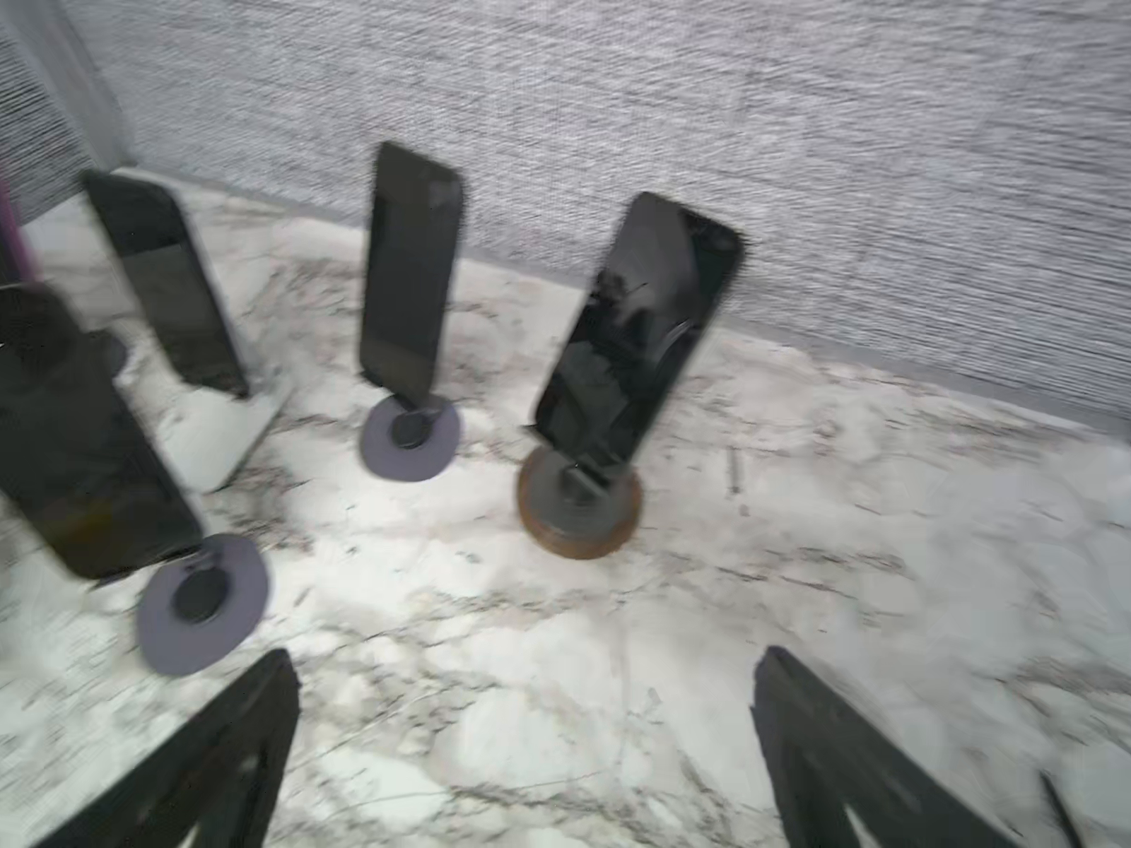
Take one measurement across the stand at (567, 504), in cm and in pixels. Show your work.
Real span ~ 8.7 cm
Endpoints: (517, 490), (636, 524)
Span in the image = sqrt((636 - 517)**2 + (524 - 490)**2) = 124 px
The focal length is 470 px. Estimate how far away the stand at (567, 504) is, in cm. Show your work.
Depth = focal length * real span / span in the image = 470 * 8.7 / 124 = 33.0 cm
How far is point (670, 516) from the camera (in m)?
0.34
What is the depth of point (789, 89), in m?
0.36
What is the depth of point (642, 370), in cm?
25.9
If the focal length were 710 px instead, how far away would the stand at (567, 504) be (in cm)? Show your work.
Depth = focal length * real span / span in the image = 710 * 8.7 / 124 = 49.8 cm
